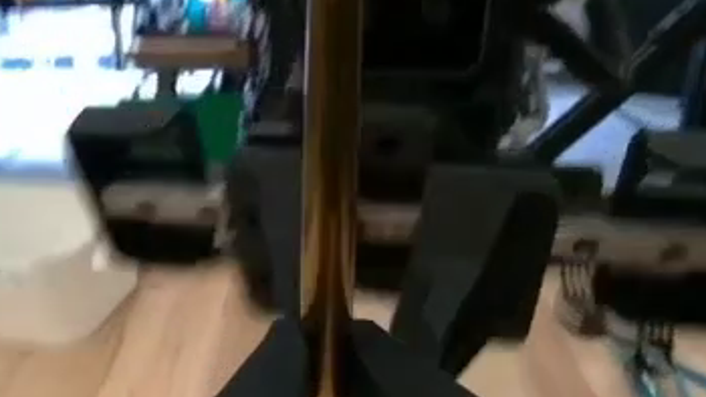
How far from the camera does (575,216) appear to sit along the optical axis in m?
0.18

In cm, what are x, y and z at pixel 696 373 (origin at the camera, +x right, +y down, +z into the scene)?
(22.9, 11.9, 46.5)

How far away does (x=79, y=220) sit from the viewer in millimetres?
558

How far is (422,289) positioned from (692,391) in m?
0.38

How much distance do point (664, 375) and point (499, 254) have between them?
36.9 cm

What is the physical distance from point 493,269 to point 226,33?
6.338ft

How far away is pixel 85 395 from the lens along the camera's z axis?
417 mm

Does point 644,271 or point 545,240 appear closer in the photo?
point 545,240

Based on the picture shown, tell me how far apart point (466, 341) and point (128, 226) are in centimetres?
11.0

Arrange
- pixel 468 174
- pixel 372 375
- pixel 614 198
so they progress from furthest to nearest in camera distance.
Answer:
pixel 614 198 > pixel 468 174 > pixel 372 375

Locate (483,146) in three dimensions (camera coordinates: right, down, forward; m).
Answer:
(0.034, -0.014, 0.185)

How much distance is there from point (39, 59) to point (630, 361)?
372.5 cm

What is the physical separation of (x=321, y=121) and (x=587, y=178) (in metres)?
0.11

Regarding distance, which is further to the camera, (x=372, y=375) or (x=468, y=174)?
(x=468, y=174)

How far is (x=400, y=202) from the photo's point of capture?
0.604 feet

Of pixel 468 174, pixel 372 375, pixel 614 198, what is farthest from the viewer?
pixel 614 198

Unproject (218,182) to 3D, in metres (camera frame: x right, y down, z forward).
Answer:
(-0.041, -0.005, 0.194)

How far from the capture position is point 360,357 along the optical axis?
90 millimetres

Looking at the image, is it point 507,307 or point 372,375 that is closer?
point 372,375

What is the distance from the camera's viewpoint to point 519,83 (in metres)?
0.19

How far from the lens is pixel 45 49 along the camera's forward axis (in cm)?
350.3

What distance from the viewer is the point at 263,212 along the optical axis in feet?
0.55

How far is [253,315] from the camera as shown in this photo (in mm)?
522
